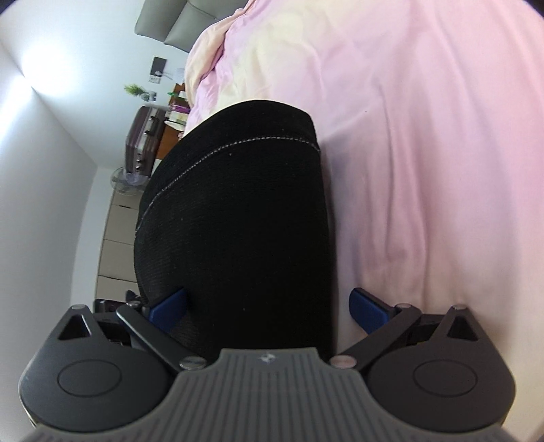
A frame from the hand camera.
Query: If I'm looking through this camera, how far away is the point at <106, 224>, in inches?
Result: 102.9 in
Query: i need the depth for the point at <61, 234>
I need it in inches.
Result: 84.4 in
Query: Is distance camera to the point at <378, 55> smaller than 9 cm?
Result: no
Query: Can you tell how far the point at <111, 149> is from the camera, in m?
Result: 2.227 m
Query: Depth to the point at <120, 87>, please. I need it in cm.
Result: 144.3 cm
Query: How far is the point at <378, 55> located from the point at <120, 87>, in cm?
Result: 199.2 cm
